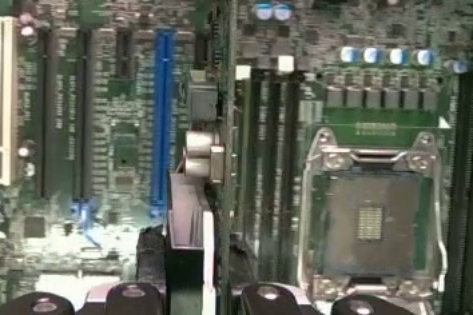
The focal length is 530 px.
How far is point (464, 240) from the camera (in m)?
0.289
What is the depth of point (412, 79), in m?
0.282
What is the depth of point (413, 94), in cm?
27.7
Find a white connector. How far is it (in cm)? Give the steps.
Pixel: (4, 86)
Edge pixels: (3, 18), (3, 184)
Span in pixels = 184 - 18 = 166 px
Real span ~ 8.4 cm
Depth = focal length * real span / span in pixels = 530 * 8.4 / 166 = 26.8 cm
